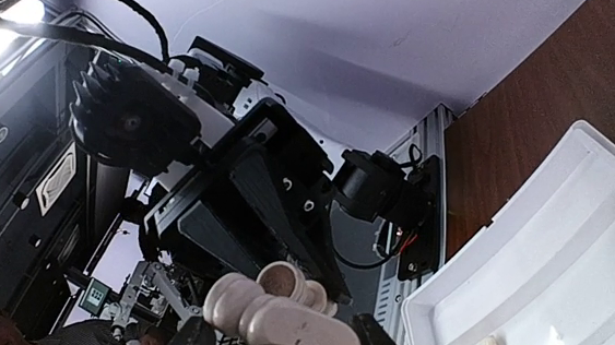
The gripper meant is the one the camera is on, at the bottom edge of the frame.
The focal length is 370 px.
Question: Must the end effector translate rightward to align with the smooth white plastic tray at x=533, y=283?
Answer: Yes

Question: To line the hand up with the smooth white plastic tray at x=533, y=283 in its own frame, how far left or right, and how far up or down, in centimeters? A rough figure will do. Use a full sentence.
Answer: The sideways and vertical offset from the gripper's axis to the smooth white plastic tray at x=533, y=283 is 22 cm to the right and 13 cm down.

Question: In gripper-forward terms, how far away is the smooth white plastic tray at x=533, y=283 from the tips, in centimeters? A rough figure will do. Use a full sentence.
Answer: The smooth white plastic tray at x=533, y=283 lies ahead of the gripper tips, along the gripper axis, by 11 cm.

